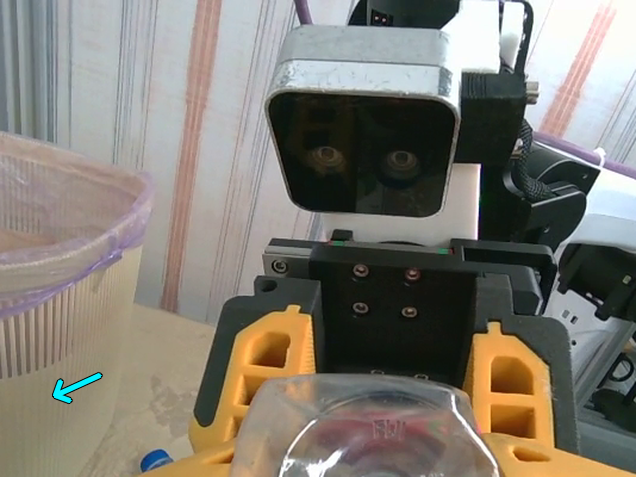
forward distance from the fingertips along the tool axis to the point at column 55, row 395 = 0.233 m
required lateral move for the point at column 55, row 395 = Left
